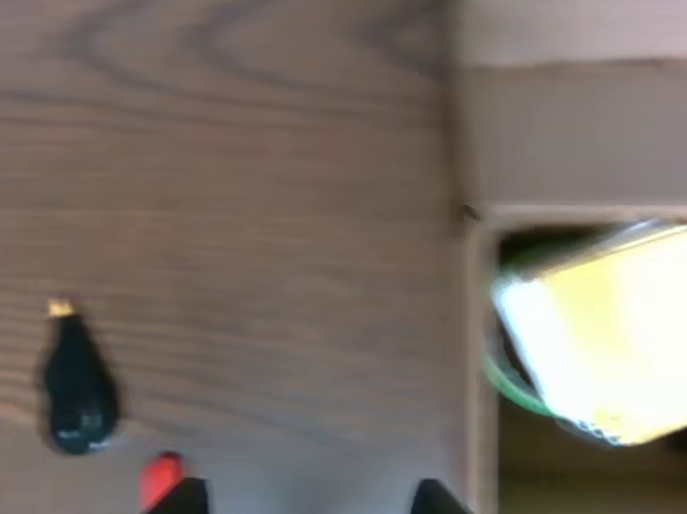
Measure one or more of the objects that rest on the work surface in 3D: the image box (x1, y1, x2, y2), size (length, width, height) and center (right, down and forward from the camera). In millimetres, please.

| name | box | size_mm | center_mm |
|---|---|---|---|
| small black bottle | [42, 300, 120, 456] | [96, 44, 19] | [-163, 73, 357] |

